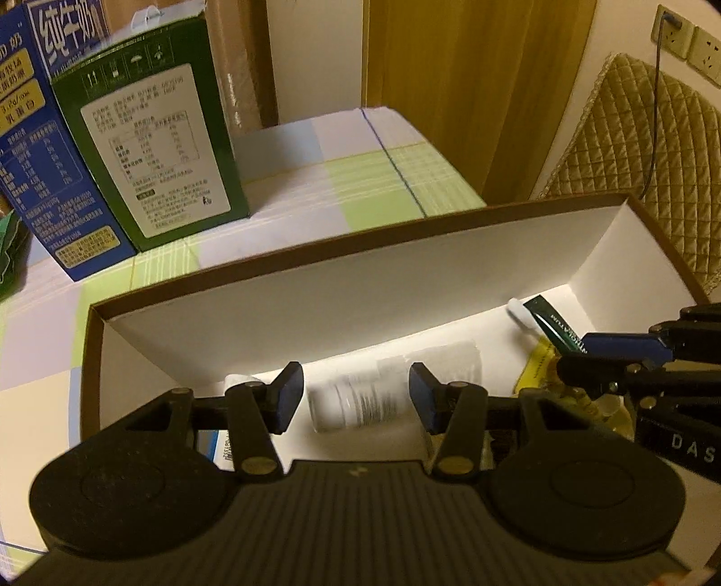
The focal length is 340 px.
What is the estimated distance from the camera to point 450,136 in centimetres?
54.0

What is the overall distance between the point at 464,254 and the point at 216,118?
0.205m

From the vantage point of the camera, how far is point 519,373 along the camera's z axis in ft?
0.738

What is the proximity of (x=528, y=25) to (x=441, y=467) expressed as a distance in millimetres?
641

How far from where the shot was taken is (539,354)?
8.86 inches

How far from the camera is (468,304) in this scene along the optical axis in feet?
0.752

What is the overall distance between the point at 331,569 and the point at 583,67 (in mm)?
824

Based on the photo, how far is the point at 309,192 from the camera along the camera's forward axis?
0.332 meters

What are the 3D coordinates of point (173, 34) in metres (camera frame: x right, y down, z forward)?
(-0.123, -0.169, 0.150)

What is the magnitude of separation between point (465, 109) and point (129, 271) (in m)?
0.552

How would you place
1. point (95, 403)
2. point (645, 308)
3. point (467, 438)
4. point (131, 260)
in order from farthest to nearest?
point (131, 260) → point (645, 308) → point (95, 403) → point (467, 438)

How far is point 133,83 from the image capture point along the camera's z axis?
0.534 feet

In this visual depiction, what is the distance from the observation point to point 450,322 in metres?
0.245

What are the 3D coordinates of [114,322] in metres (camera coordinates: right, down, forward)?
(-0.118, 0.016, 0.132)

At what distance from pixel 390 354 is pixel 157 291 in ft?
0.517

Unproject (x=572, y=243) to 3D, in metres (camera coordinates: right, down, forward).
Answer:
(0.155, -0.033, 0.206)

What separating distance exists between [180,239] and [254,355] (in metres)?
0.173

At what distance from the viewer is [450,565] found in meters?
0.036

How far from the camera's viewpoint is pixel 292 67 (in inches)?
29.89

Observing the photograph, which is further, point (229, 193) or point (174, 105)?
point (229, 193)

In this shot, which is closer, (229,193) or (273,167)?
(229,193)

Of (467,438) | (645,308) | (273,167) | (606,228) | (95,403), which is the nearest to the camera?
(467,438)

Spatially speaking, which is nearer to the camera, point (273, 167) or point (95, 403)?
point (95, 403)
